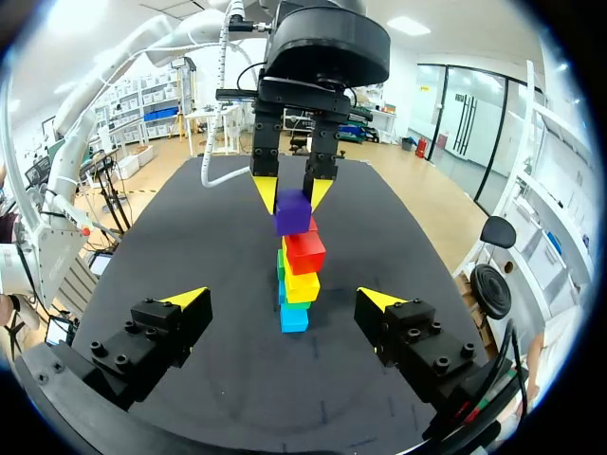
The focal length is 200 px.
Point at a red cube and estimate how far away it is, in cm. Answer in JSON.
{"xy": [306, 251], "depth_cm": 18.7}
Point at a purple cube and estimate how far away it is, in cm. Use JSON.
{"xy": [294, 208], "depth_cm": 17.6}
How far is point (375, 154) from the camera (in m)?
3.22
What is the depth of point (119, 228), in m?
1.19
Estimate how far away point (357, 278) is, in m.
0.30
